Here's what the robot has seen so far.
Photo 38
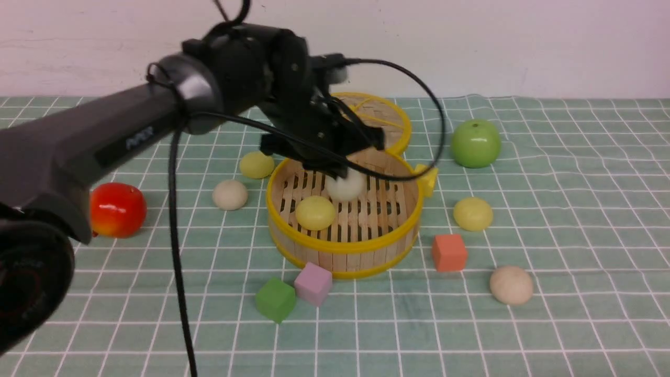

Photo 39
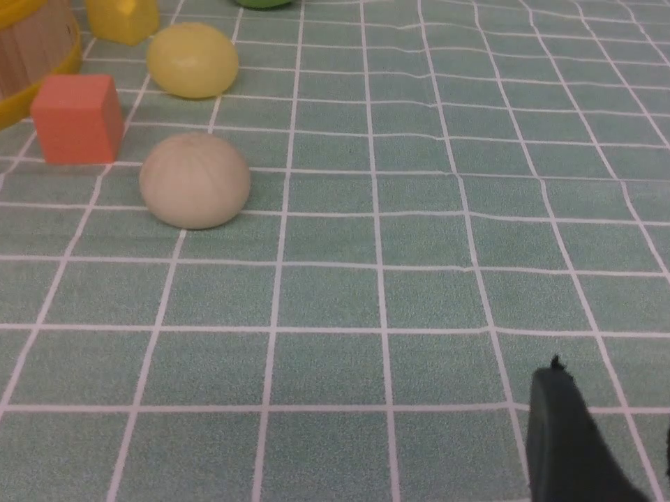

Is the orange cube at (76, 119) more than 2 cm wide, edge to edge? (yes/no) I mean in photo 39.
Yes
